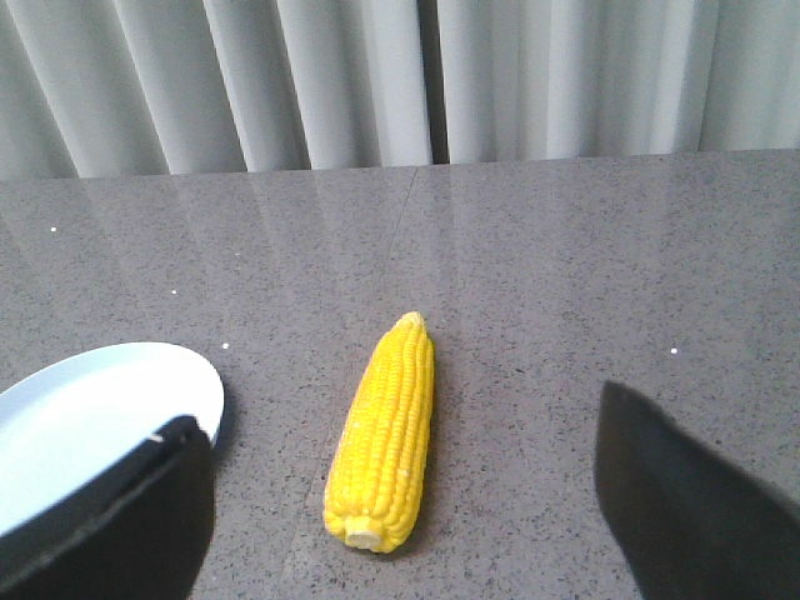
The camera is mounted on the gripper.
Input: I'm trying to figure out where the corn is compared to the tips of the gripper fingers. Can you give me x, y, z in centimetres? The axes follow the camera: x forward, y left, z up.
Output: [19.5, 1.5, -7.0]
